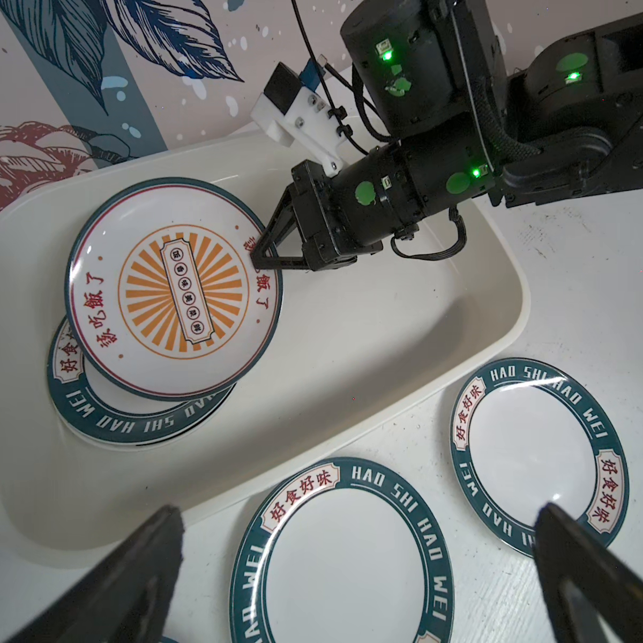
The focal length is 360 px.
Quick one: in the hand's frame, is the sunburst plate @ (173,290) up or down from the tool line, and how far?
Down by 4.1 centimeters
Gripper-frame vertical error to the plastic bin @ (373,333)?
Down by 11.5 centimeters
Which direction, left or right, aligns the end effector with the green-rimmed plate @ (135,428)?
Left
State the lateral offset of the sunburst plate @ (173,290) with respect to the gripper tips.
Left by 16.1 centimeters
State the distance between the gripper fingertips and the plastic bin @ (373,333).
31.8 centimeters
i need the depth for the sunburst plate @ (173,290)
32.6 centimeters
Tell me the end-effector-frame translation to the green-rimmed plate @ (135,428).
Left by 19.6 centimeters, down by 14.4 centimeters, forward by 18.8 centimeters
